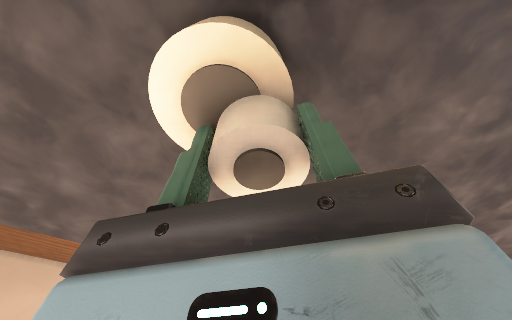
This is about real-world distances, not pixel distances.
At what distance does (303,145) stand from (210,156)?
0.171ft

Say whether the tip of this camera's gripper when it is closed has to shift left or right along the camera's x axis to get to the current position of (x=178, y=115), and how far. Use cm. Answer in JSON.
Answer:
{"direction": "left", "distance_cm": 5.4}

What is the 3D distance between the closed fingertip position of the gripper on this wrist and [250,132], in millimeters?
42

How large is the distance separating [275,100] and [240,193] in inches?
2.52

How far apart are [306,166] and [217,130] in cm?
5.7

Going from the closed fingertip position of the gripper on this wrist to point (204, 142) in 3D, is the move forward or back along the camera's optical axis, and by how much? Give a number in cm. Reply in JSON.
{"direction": "back", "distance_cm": 2.0}

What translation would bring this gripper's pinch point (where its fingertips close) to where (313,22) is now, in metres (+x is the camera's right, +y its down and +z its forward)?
(0.042, -0.076, 0.001)

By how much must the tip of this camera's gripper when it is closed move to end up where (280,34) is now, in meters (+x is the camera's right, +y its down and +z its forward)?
(0.018, -0.069, 0.006)

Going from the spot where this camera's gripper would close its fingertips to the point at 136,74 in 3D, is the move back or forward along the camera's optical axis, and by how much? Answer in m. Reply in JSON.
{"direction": "forward", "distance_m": 0.022}

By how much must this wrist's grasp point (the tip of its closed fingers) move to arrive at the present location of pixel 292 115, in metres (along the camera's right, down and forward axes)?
(0.023, -0.004, -0.018)

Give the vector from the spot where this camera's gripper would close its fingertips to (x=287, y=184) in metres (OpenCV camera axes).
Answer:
(0.020, 0.039, -0.017)

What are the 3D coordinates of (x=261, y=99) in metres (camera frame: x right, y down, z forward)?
(0.003, -0.037, 0.131)

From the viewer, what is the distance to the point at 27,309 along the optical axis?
1.550 metres

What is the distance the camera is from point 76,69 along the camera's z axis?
0.170 metres

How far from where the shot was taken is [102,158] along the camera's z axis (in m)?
0.225

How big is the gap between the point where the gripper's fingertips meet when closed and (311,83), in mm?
69

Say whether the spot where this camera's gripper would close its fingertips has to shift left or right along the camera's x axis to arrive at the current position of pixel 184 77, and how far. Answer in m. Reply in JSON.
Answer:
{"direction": "left", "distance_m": 0.044}

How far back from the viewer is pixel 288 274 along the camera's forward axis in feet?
0.151

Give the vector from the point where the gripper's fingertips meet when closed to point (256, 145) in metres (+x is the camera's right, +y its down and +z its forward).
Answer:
(0.000, 0.016, -0.036)

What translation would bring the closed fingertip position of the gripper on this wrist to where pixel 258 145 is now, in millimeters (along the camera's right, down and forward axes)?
(2, 16, -36)
